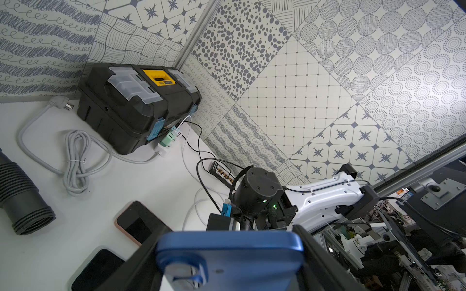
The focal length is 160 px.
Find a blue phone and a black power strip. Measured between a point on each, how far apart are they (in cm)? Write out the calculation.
Blue phone: at (227, 261), depth ≈ 7.7 cm
Black power strip: at (217, 170), depth ≈ 76.6 cm
Offset in the image plane ≈ 9.2 cm
Depth offset = 76.6 - 7.7 = 68.9 cm
Total distance = √(offset in the image plane² + depth offset²) = √(9.2² + 68.9²) = 69.5 cm
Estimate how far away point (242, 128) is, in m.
0.824
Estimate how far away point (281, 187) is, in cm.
28.2
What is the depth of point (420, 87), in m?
0.573
